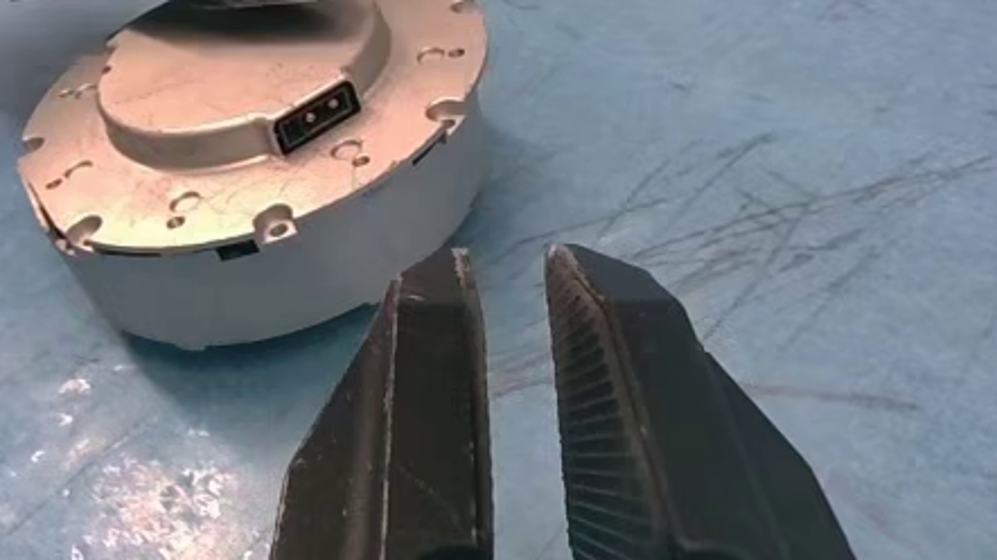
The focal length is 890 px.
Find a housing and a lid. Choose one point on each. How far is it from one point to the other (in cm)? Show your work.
Housing: pixel (289, 249), depth ≈ 15.1 cm
Lid: pixel (249, 93), depth ≈ 16.5 cm
Difference across the image ≈ 2.9 cm
Depth difference = 16.5 - 15.1 = 1.4 cm
Total distance = sqrt(difference across the image^2 + depth difference^2) = sqrt(2.9^2 + 1.4^2) = 3.2 cm
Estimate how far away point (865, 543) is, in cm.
12.6
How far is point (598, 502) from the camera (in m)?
0.08
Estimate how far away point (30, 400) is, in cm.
17.5
